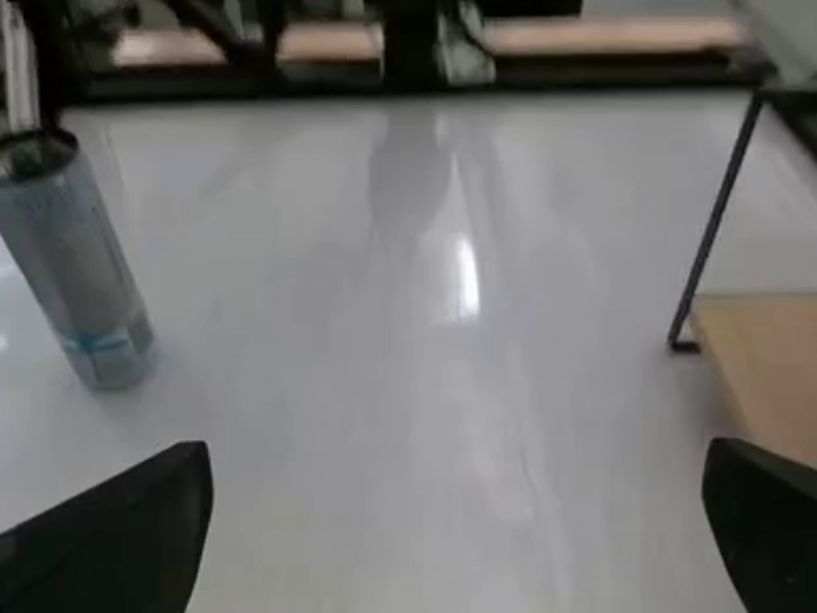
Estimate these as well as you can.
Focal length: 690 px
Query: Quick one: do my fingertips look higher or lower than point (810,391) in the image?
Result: lower
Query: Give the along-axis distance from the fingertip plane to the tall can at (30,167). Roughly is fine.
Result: approx. 11 in
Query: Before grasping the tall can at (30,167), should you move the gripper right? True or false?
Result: false
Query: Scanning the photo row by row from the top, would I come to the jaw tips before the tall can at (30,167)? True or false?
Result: false
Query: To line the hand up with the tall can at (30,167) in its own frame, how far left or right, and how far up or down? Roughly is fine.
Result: left by 8 in; up by 1 in
